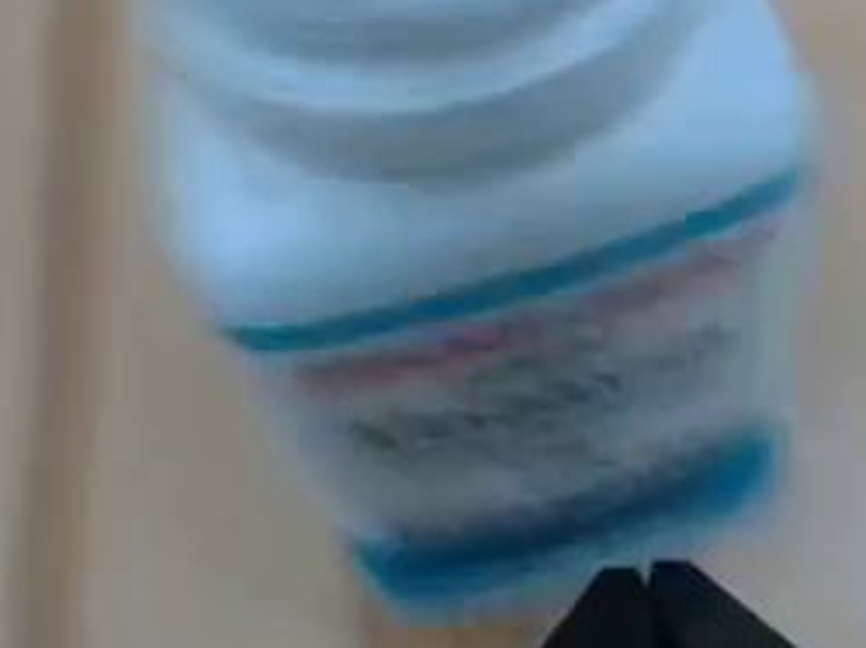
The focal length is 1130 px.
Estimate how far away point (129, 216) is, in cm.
15.6
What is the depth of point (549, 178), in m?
0.081
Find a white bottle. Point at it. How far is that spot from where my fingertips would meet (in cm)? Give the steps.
Where the fingertips would meet: pixel (642, 622), depth ≈ 10.9 cm
White bottle: pixel (486, 95), depth ≈ 7.4 cm
Forward = object depth - fingertip depth = 7.4 - 10.9 = -3.5 cm
Right of the fingertips ≈ -1.4 cm
Down from the fingertips ≈ -4.0 cm
Distance = √(forward² + right² + down²) = √((-3.5)² + (-1.4)² + (-4.0)²) = 5.5 cm
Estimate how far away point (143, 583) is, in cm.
14.2
